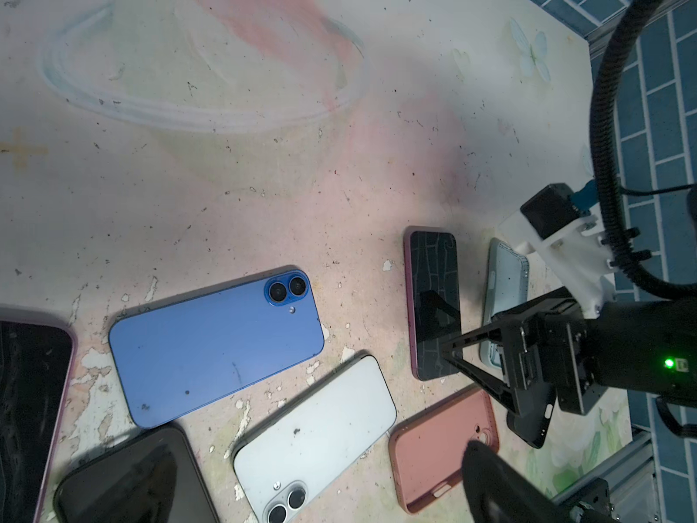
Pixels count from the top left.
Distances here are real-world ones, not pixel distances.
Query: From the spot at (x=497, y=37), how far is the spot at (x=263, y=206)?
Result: roughly 17.5 inches
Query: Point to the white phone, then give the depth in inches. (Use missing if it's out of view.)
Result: (x=318, y=435), 9.2 inches
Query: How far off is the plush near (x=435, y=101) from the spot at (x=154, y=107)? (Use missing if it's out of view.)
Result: missing
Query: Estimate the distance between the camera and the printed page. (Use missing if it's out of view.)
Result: missing
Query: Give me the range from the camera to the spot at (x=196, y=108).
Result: roughly 8.8 inches
